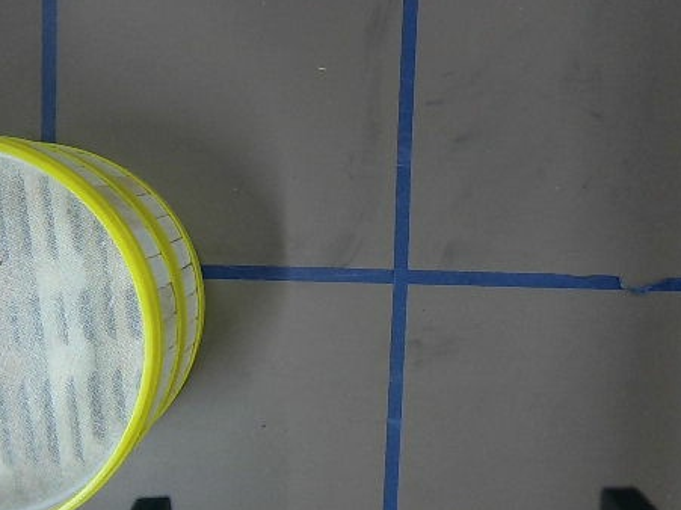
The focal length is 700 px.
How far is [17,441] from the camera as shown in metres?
0.405

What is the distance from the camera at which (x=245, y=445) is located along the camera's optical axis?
49.5 cm

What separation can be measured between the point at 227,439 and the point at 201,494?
0.145ft

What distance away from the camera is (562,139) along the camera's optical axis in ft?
1.560

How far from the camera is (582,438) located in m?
0.497

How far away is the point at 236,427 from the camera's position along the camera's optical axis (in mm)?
494

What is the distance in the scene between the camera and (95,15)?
0.464 meters

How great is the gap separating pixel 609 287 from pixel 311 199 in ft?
0.705

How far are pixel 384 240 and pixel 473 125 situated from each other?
3.89 inches

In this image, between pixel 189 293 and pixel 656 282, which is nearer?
pixel 189 293

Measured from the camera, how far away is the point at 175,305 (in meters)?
0.404

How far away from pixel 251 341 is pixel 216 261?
0.061 meters

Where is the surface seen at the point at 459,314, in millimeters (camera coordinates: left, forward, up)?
(-83, 487, -41)

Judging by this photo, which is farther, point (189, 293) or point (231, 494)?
point (231, 494)

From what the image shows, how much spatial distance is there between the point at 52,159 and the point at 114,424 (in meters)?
0.156

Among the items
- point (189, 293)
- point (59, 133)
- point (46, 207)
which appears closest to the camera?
point (46, 207)

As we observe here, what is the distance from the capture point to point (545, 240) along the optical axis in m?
0.482

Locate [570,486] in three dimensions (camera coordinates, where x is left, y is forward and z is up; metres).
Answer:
(-0.163, 0.501, -0.165)

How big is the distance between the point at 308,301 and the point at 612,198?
22.0 centimetres

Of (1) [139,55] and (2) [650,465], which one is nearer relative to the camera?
(1) [139,55]

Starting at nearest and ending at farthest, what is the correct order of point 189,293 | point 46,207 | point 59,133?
point 46,207
point 189,293
point 59,133

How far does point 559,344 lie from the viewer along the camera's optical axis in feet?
1.607

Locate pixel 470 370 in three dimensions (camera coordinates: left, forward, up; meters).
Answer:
(-0.091, 0.491, -0.081)
